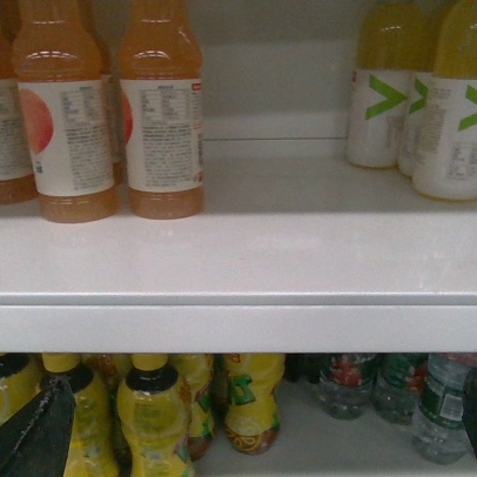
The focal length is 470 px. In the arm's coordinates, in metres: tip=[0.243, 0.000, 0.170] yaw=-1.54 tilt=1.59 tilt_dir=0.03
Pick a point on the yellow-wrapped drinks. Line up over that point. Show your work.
Yellow-wrapped drinks: pixel (153, 436)
Spot straight below the gripper: below the image
Error right in the image ≈ -0.069 m
Error up in the image ≈ 0.218 m
Image right, in the arm's axes = (cos(yaw), sin(yaw)) = (cos(-1.54), sin(-1.54)) = (0.031, -1.000)
Image up, in the arm's axes = (-sin(yaw), cos(yaw)) = (1.000, 0.031)
Move = error right × image right + error up × image up = -0.069 × (0.031, -1.000) + 0.218 × (1.000, 0.031) = (0.216, 0.076) m
New position = tip + move = (0.243, 0.000) + (0.216, 0.076) = (0.459, 0.076) m
Distance to move = √(0.216² + 0.076²) = 0.229 m
Lined up before the move (within 0.02 m)? 0.229 ≥ 0.02, so no
